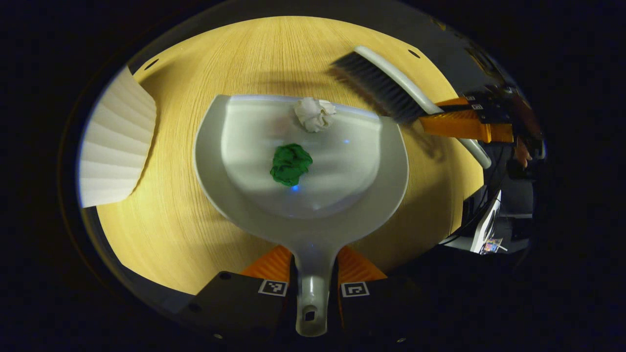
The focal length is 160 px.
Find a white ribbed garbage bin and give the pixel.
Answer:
(115,147)

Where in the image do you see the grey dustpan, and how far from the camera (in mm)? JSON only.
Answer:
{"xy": [244, 181], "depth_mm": 157}

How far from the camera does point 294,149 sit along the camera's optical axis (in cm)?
16.2

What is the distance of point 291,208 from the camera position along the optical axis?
0.540 feet

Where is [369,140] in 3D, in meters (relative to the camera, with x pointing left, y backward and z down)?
(-0.077, -0.194, -0.058)

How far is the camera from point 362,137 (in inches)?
7.55

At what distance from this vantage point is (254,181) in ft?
0.524

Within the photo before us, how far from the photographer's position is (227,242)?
161mm

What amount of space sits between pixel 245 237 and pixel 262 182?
82 mm

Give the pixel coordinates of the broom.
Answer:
[386, 87]

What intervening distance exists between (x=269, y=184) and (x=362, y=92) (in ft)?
0.716

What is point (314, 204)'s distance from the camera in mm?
171

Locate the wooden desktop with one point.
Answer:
(170, 215)

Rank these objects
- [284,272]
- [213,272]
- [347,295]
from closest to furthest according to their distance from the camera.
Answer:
[347,295] → [284,272] → [213,272]

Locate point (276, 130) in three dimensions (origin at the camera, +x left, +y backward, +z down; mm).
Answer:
(42, -169, -63)

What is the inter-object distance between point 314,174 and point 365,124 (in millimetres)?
107

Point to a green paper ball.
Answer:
(290,163)

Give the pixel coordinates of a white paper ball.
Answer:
(314, 113)

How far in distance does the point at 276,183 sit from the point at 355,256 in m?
0.114

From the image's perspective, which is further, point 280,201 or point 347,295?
point 280,201

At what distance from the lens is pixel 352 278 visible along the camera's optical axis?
3.02 inches

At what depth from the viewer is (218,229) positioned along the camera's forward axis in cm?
16.0

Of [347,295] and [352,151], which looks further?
[352,151]
